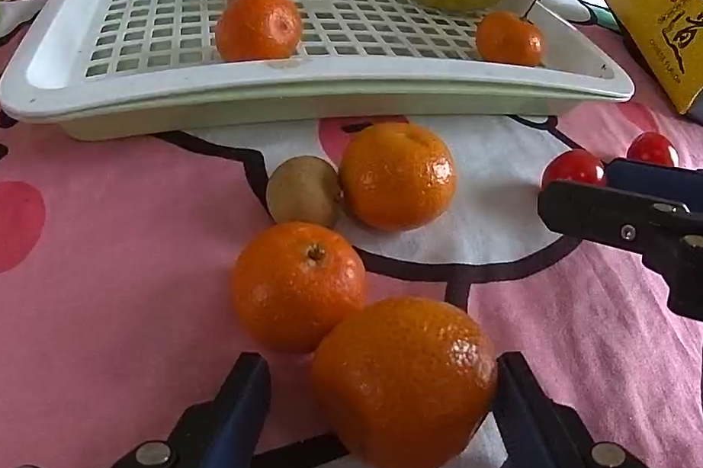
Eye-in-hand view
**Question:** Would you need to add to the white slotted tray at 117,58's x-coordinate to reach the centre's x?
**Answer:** yes

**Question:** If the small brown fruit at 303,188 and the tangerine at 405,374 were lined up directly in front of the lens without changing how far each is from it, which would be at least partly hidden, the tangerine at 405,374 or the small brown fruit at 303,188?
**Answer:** the small brown fruit

